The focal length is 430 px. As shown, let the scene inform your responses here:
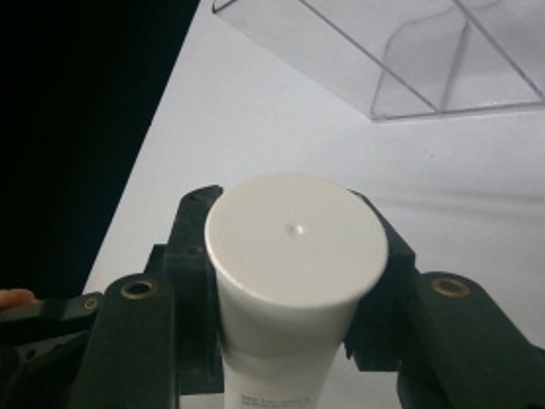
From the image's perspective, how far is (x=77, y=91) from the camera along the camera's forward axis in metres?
0.895

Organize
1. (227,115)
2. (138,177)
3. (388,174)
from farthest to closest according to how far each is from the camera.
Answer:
(138,177), (227,115), (388,174)

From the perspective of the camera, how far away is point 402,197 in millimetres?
200

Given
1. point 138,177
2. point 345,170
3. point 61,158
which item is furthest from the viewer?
point 61,158

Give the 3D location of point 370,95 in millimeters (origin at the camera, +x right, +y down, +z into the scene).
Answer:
(44, -50, 198)

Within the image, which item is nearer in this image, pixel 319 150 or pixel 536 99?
pixel 536 99

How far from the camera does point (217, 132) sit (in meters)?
0.370

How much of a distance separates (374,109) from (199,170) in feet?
0.637

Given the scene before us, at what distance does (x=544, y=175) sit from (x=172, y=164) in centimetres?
33.3

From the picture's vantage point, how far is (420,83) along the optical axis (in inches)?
6.88

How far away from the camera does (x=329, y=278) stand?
70mm

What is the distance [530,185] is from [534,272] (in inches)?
1.23

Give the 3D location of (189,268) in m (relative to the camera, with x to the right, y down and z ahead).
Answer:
(-0.015, 0.011, 0.075)

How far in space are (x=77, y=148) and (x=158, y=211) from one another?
620 mm

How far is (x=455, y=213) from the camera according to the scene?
17.7 cm

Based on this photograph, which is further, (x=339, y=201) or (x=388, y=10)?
(x=388, y=10)

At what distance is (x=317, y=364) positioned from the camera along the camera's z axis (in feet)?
0.268

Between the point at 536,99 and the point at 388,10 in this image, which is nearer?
the point at 388,10

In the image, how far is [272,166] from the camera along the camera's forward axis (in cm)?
28.8

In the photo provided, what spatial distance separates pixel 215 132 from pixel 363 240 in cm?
31.1

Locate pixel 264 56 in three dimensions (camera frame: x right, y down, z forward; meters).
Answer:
(-0.007, -0.123, 0.352)

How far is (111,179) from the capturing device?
0.968 m
